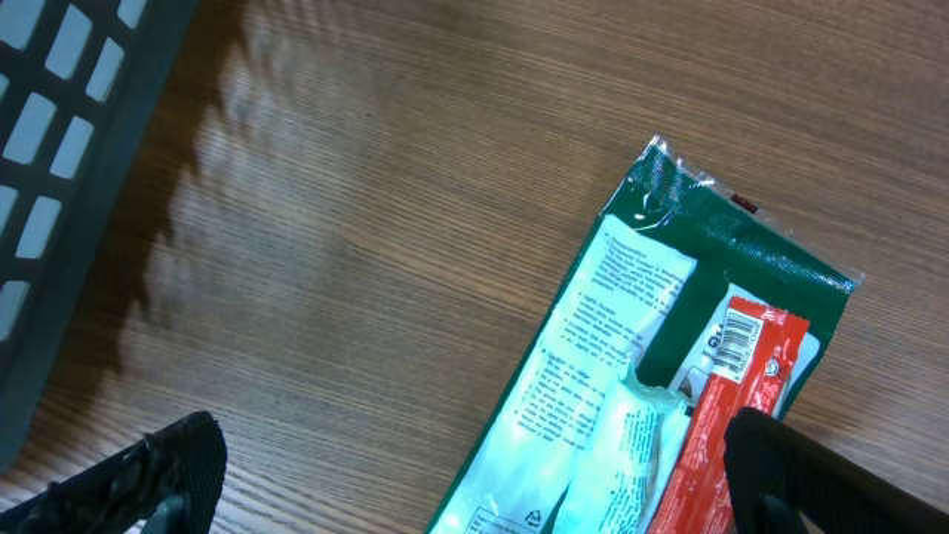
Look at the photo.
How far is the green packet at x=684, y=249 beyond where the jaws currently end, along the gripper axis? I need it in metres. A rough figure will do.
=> 0.15m.
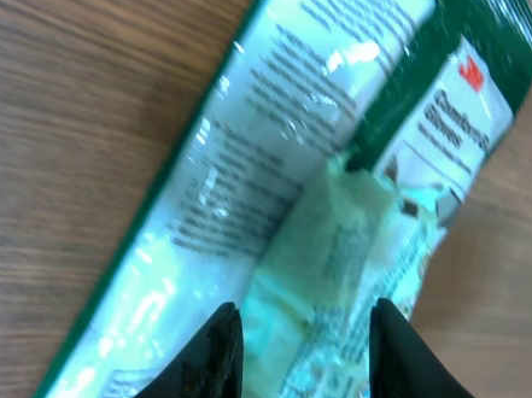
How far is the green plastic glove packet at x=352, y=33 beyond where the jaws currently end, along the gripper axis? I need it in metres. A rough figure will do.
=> 0.07m.
